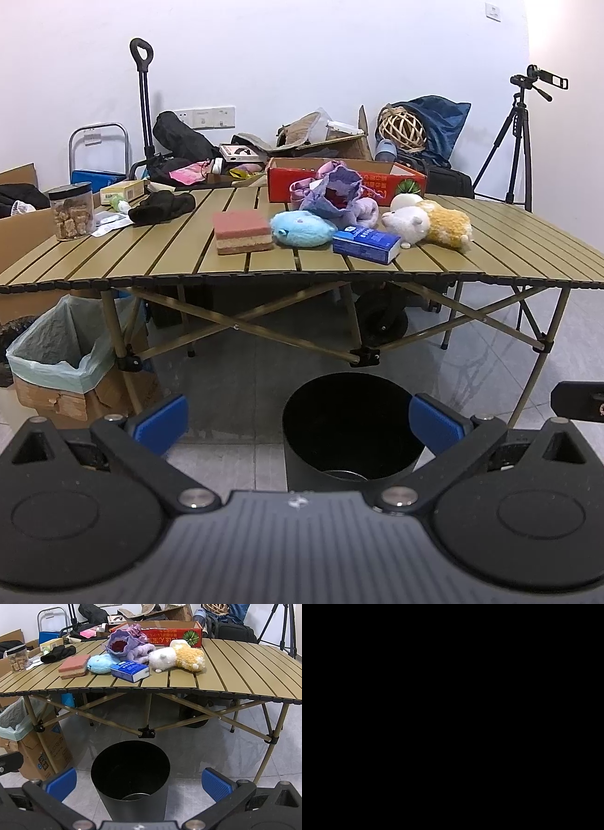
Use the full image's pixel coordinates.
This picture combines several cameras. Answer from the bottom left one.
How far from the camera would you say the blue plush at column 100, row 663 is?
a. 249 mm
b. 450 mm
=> b
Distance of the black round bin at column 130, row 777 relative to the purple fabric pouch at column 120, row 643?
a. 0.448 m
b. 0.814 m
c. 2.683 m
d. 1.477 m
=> a
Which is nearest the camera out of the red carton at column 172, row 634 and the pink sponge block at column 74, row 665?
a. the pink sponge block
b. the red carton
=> a
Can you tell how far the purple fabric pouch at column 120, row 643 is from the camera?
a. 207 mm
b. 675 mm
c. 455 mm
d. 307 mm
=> c
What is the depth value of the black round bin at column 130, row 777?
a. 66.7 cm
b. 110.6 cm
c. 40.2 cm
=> a
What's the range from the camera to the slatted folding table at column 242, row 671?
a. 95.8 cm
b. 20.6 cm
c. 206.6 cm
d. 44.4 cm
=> d
